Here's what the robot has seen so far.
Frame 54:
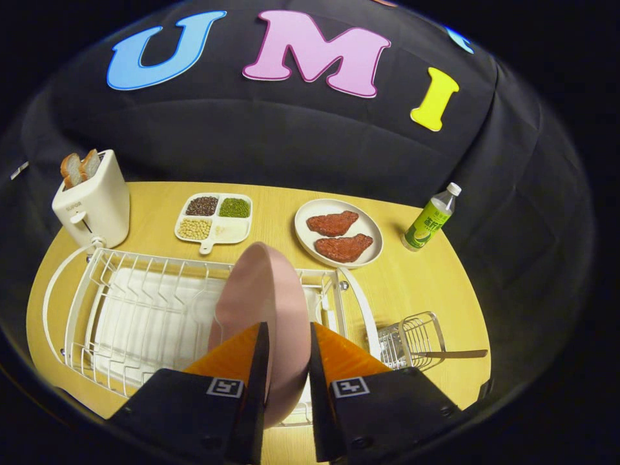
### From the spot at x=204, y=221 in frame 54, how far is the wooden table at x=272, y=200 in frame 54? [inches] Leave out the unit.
7.1

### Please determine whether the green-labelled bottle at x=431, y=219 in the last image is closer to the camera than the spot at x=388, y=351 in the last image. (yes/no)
no

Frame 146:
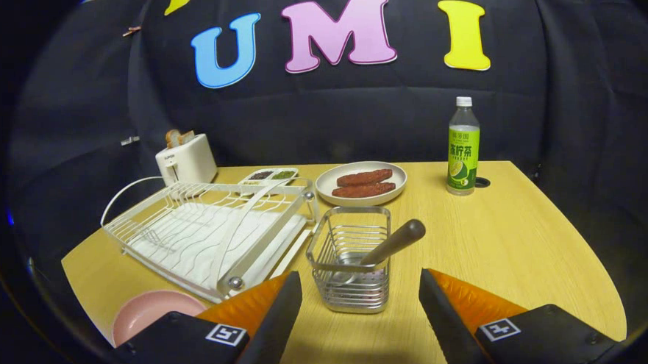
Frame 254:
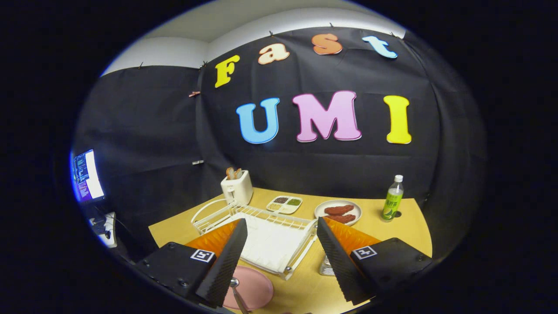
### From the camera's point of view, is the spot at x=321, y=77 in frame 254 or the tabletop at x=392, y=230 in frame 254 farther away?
spot at x=321, y=77 in frame 254

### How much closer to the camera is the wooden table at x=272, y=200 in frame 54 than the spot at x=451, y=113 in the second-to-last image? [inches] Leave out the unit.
5.0

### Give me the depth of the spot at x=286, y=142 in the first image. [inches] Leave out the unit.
20.5

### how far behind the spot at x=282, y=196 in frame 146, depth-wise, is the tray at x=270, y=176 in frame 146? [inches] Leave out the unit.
6.0

